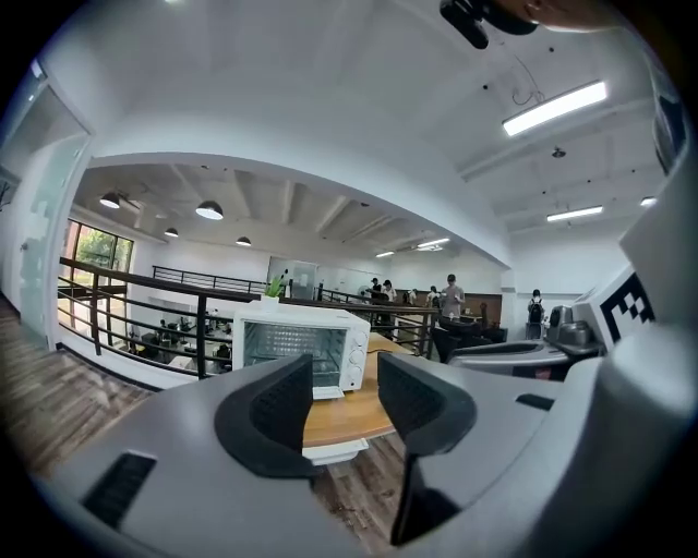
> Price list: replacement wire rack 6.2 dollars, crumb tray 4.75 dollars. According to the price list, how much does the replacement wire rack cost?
The replacement wire rack costs 6.2 dollars.
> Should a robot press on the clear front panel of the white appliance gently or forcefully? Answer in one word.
Gently
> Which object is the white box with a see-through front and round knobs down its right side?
It is a toaster oven.
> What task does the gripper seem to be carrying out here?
Approaching the appliance on the table
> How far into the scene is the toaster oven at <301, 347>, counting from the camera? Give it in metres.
0.69 m
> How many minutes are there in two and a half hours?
150 minutes
